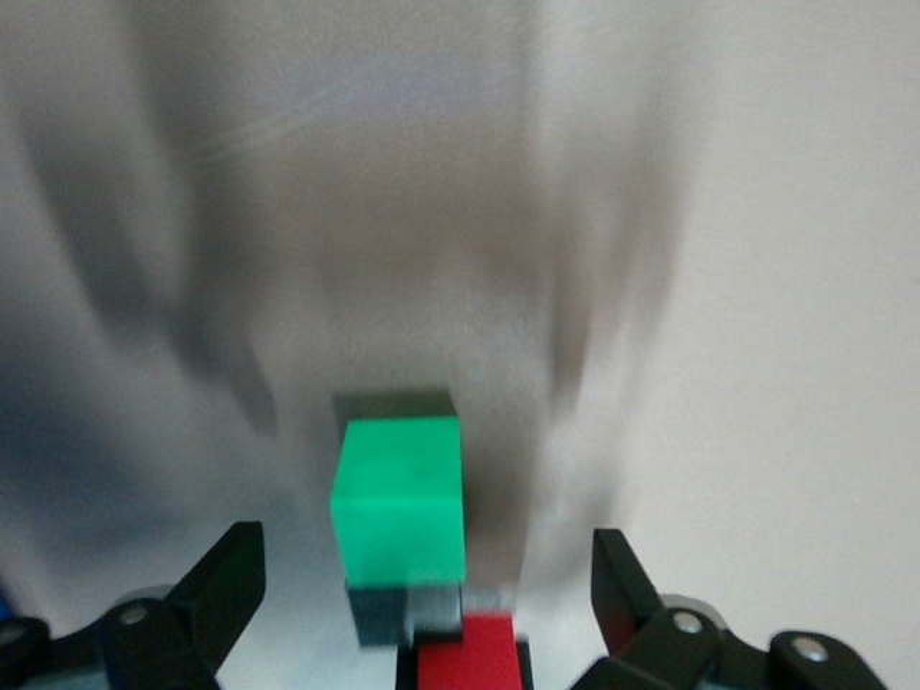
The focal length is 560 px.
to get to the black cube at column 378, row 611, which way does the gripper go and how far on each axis 0.6 inches to the left / 0.6 inches down / 0.0 inches forward
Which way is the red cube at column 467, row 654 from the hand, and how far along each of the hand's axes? 0.4 inches to the right / 1.4 inches down / 0.3 inches forward
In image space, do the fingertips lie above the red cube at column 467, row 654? Yes
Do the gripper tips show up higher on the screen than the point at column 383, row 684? Yes
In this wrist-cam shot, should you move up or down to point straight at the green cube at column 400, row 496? Up
